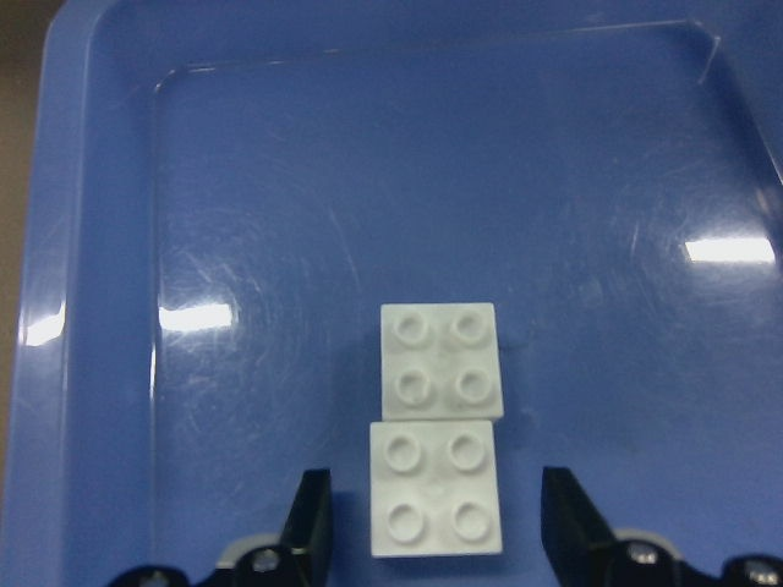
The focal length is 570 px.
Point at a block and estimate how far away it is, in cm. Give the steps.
Location: (433, 477)
Opposite edges: (433, 422), (437, 554)
Size in the image = √((437 − 433)² + (554 − 422)²) = 132 px
Real size ≈ 3.2 cm
Distance = focal length × real size / size in the image = 570 × 3.2 / 132 = 13.8 cm
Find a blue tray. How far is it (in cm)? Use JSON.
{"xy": [262, 171], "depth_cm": 19.9}
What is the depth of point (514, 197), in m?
0.197
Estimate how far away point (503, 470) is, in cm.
16.5
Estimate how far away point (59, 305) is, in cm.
15.0
